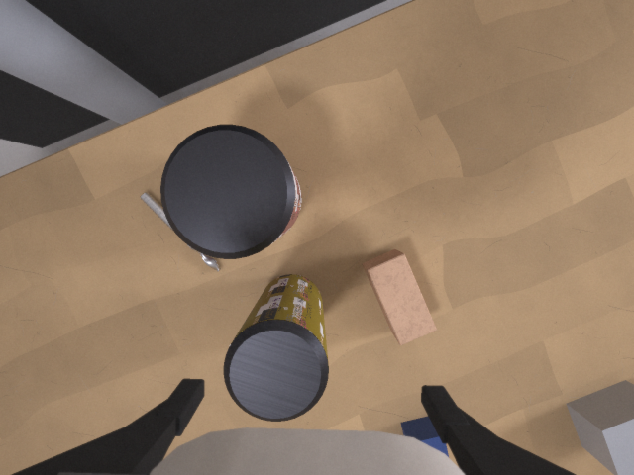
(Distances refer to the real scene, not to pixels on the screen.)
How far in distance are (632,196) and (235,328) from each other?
359 mm

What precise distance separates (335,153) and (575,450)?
34.2cm

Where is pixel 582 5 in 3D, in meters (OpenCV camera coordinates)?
(0.218, -0.191, 0.292)

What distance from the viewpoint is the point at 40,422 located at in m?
0.31

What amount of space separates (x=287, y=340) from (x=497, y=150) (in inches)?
9.57

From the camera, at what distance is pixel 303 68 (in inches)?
11.55

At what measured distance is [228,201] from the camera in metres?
0.19

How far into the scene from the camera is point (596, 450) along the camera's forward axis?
0.30 metres

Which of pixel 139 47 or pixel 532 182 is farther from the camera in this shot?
pixel 139 47

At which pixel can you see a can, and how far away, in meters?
(279, 352), 0.174 meters

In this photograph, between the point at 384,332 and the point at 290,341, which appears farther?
the point at 384,332

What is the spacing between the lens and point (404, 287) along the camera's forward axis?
0.27 metres

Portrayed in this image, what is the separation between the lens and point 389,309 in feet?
0.90

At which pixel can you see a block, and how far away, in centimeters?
(607, 426), 28.0 centimeters

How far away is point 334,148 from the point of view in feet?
0.98

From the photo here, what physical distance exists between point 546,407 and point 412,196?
224 mm

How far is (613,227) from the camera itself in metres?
0.31

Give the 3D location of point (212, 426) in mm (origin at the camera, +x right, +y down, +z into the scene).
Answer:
(-93, 168, 316)

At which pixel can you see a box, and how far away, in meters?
(399, 296), 0.274 meters
